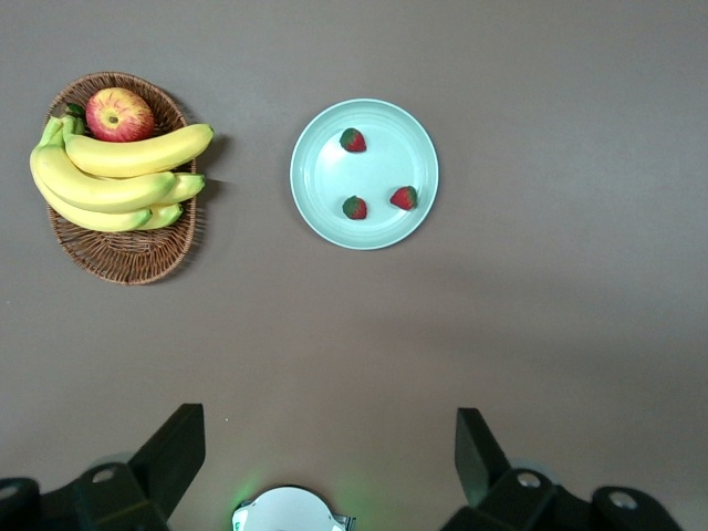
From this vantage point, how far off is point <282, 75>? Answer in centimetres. Around 57.1 centimetres
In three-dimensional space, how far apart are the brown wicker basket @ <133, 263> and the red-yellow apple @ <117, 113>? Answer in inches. Around 8.1 inches
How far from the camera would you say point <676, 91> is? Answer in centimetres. Around 56.9 centimetres
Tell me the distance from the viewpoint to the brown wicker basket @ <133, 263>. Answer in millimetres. Around 609 millimetres
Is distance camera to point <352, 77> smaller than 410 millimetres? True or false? False
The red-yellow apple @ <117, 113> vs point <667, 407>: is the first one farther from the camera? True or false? False
